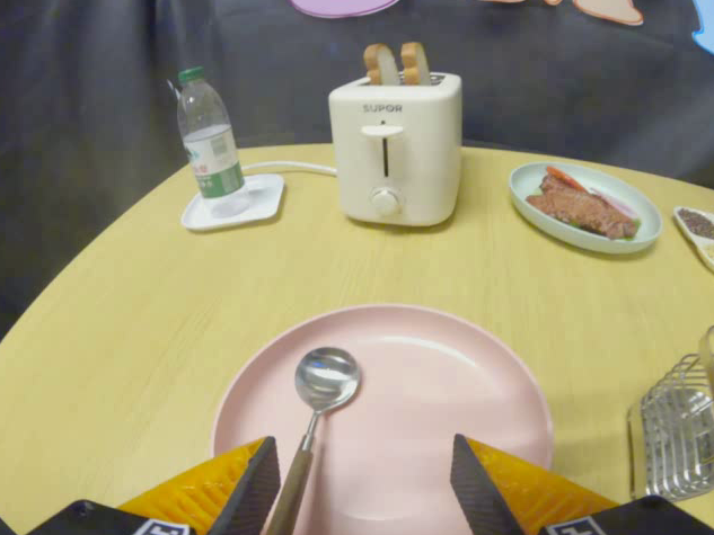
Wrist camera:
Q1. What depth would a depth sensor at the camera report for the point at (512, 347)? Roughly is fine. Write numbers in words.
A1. twenty-six centimetres

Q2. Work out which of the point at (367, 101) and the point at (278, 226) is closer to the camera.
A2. the point at (367, 101)

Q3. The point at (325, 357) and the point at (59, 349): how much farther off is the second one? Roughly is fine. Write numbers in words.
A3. five centimetres

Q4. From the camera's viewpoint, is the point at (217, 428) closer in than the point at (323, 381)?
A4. yes

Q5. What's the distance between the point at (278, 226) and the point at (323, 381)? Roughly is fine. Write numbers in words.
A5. twenty-six centimetres

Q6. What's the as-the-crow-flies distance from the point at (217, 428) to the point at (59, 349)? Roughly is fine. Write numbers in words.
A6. twenty-six centimetres

